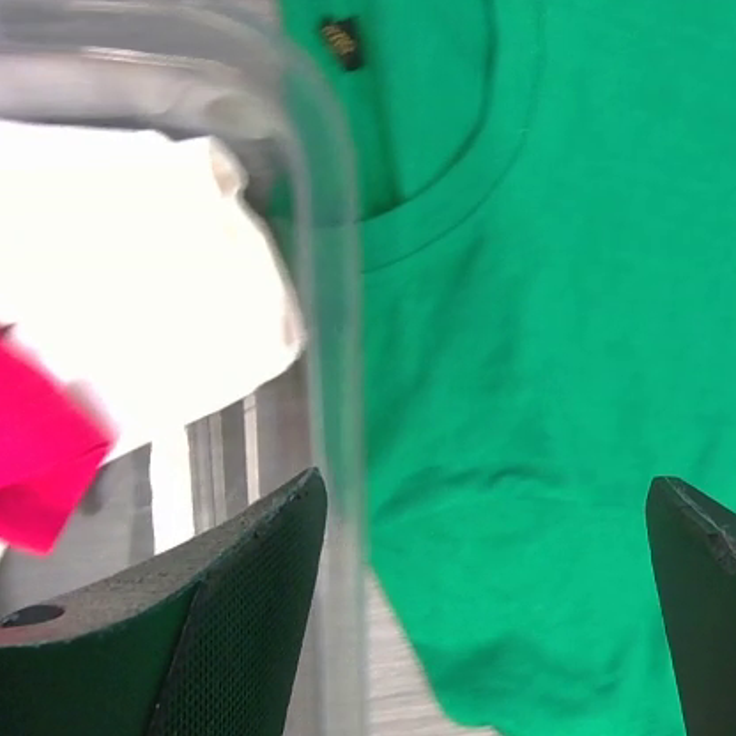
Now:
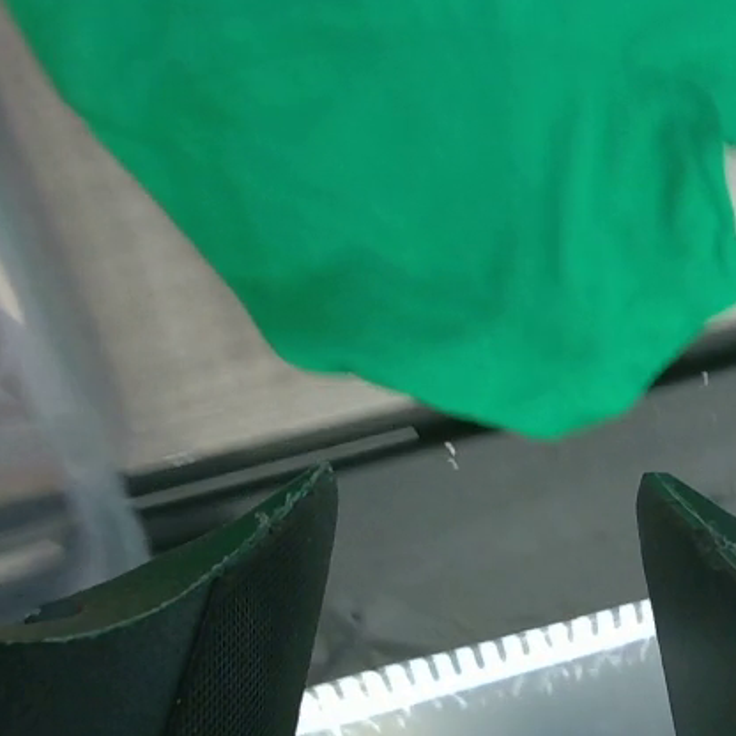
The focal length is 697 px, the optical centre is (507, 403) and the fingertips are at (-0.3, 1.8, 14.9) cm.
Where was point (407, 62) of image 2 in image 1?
[584, 516]
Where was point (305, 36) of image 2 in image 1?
[519, 493]
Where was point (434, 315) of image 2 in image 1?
[562, 691]
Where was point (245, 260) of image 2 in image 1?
[429, 631]
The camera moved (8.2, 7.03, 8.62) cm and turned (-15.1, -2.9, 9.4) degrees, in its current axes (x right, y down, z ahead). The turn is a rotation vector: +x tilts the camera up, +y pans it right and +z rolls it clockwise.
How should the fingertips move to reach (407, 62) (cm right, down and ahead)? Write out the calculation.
In image 1: (584, 516)
Lens distortion: small
Corrected for the turn = (584, 516) rotated by (15.1, 2.9, -9.4) degrees = (622, 315)
Shift in y = 315 - 62 = 253 px
Pixels from centre = 315 - 403 = -88 px
Depth = (focal length * move down - pixels from centre * move ahead) / shift = (697 * 7.03 - (-88) * 8.62) / 253 = (4899.91 - (-758.56)) / 253 = 5658.47 / 253 = 22.4 cm
Right of the camera = (x - centre x) * depth / focal length = (407 - 507) * 22.4 / 697 = -3.2 cm
Down from the camera = (y - centre y) * depth / focal length = (62 - 403) * 22.4 / 697 = -11.0 cm
Offset = (right, down, depth) - fingertips = (-3.2, -11.0, 22.4) - (-0.3, 1.8, 14.9) = (-2.9, -12.8, 7.5) cm
Would the fingertips close on that exact spot? no
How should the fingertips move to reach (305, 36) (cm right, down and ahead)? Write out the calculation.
In image 1: (519, 493)
Lens distortion: small
Corrected for the turn = (519, 493) rotated by (15.1, 2.9, -9.4) degrees = (554, 303)
Shift in y = 303 - 36 = 267 px
Pixels from centre = 303 - 403 = -100 px
Depth = (focal length * move down - pixels from centre * move ahead) / shift = (697 * 7.03 - (-100) * 8.62) / 267 = (4899.91 - (-862)) / 267 = 5761.91 / 267 = 21.6 cm
Right of the camera = (x - centre x) * depth / focal length = (305 - 507) * 21.6 / 697 = -6.3 cm
Down from the camera = (y - centre y) * depth / focal length = (36 - 403) * 21.6 / 697 = -11.4 cm
Offset = (right, down, depth) - fingertips = (-6.3, -11.4, 21.6) - (-0.3, 1.8, 14.9) = (-6.0, -13.2, 6.7) cm
Would the fingertips close on that exact spot? no
